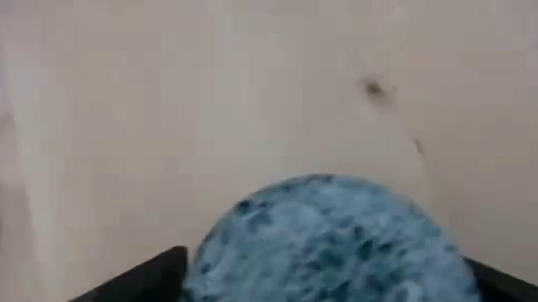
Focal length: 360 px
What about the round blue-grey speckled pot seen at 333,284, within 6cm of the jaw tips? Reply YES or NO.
YES
